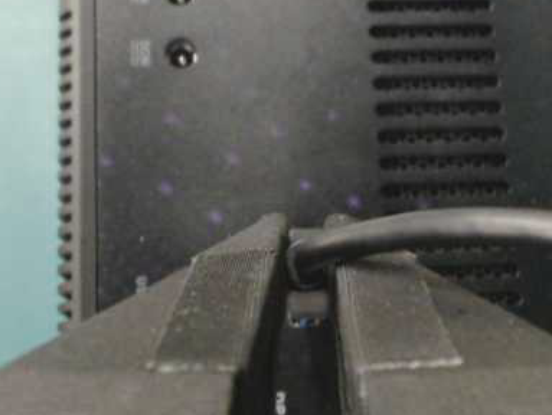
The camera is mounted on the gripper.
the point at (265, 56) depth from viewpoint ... 21.6 centimeters
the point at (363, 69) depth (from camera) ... 21.7 centimeters
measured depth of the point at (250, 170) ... 21.0 centimeters
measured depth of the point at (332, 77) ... 21.6 centimeters
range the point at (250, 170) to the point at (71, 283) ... 4.6 centimeters
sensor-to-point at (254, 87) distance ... 21.4 centimeters
